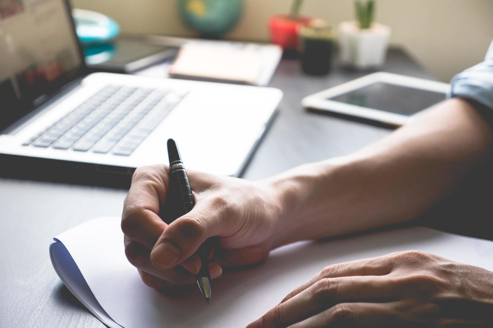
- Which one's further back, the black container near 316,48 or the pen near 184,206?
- The black container.
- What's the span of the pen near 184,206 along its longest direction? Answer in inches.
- Approximately 5.9 inches.
